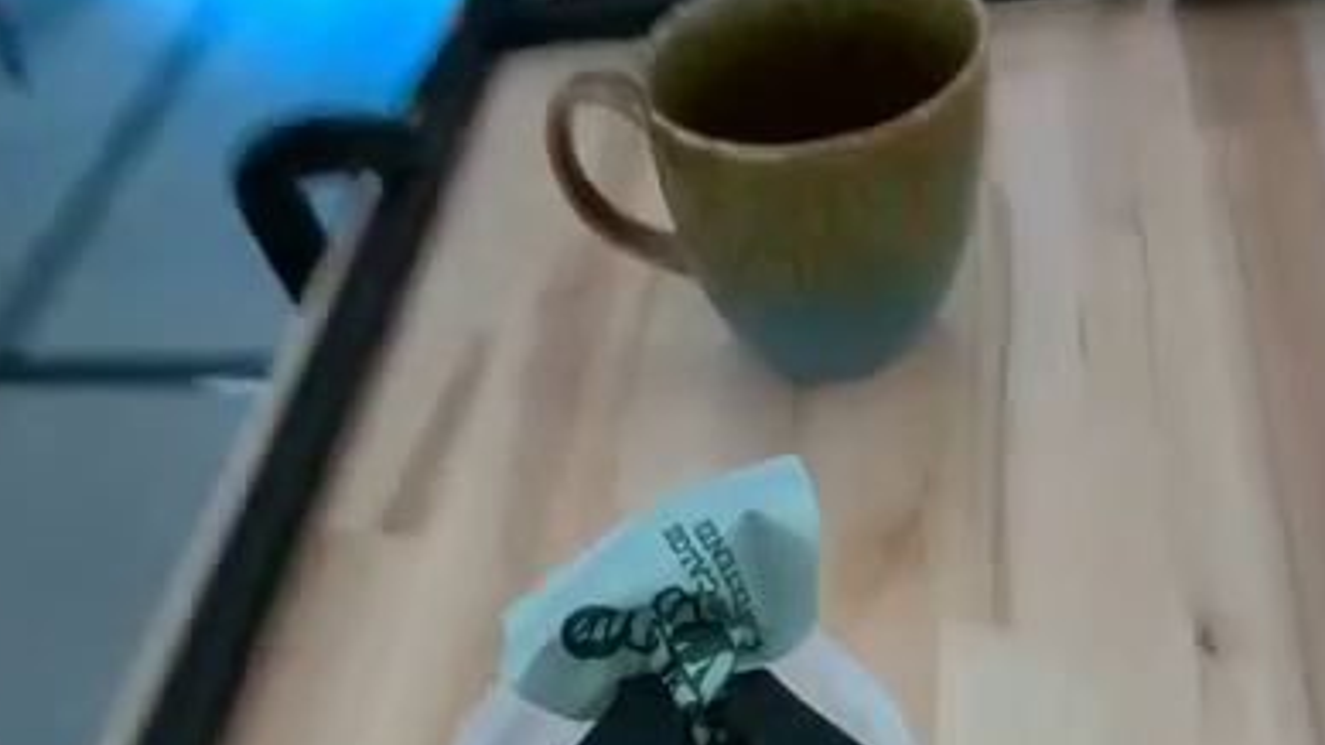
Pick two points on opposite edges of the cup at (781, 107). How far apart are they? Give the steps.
True size ≈ 12.5 cm
Edges: (664, 18), (963, 246)
Apparent size = √((963 - 664)² + (246 - 18)²) = 376 px
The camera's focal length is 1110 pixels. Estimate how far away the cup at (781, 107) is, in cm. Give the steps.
Distance = focal length × true size / apparent size = 1110 × 12.5 / 376 = 36.9 cm
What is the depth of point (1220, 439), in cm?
35.9
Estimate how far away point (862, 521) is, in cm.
37.5
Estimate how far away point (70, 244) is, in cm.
223.9
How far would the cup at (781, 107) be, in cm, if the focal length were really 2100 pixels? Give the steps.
Distance = focal length × true size / apparent size = 2100 × 12.5 / 376 = 69.8 cm
